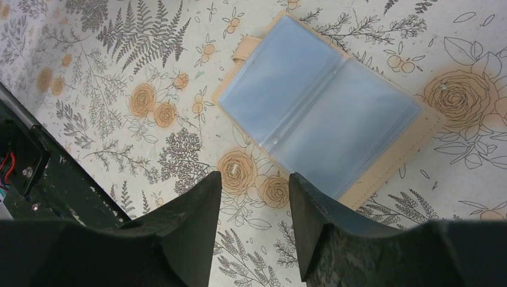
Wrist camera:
The fingertips would come level with the card holder seen at column 338, row 127 after a forward move of 5.4 cm.
For alignment with the card holder seen at column 338, row 127, the direction of travel is right.
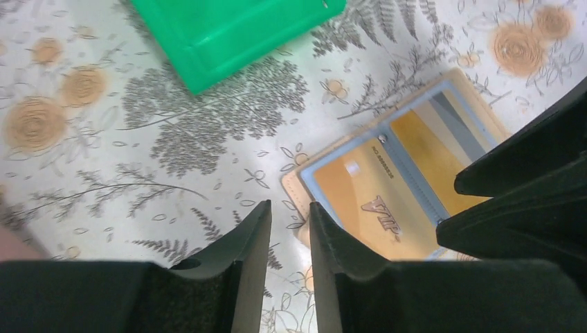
The fingertips would come level with the gold credit card seen at column 380, row 213 after a forward move of 2.9 cm.
For alignment with the gold credit card seen at column 380, row 213, the direction of travel is right.
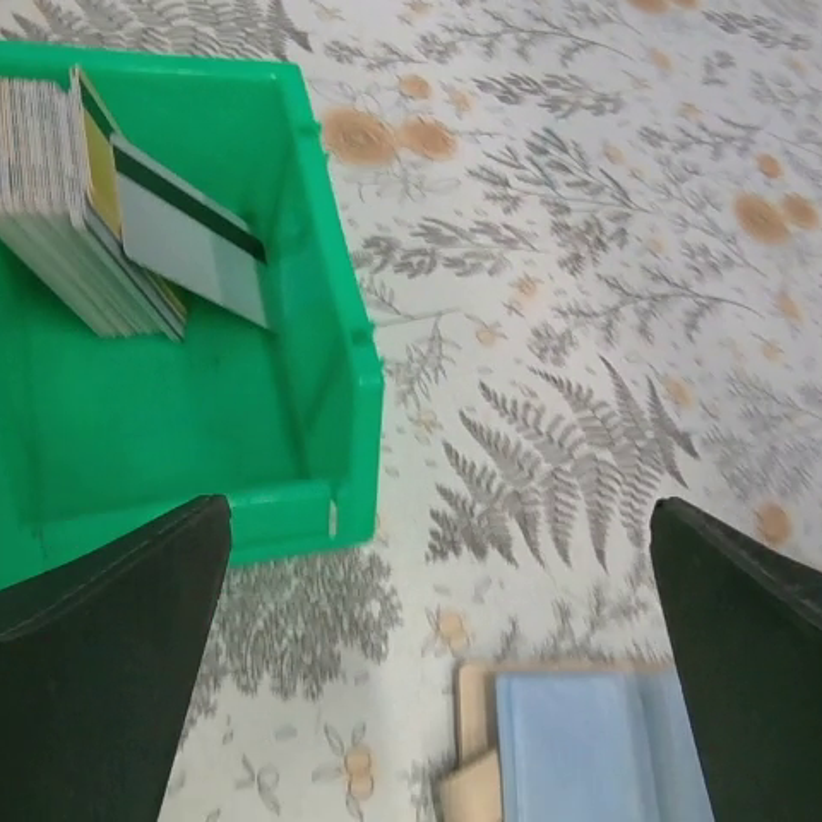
The fingertips would come level with the green bin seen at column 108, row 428 after a forward move of 9.5 cm.
For alignment with the green bin, the direction of travel is left.
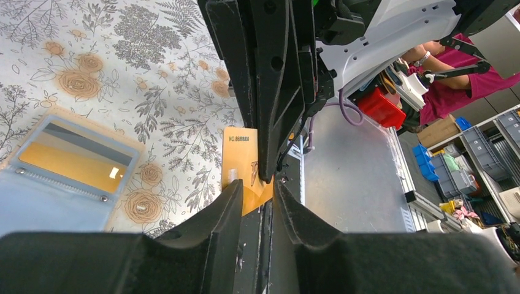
The fingertips would come level with the yellow card seen at column 241, row 137 after a forward move of 2.1 cm.
For alignment with the card holder seen at column 67, row 169, the direction of travel is left.
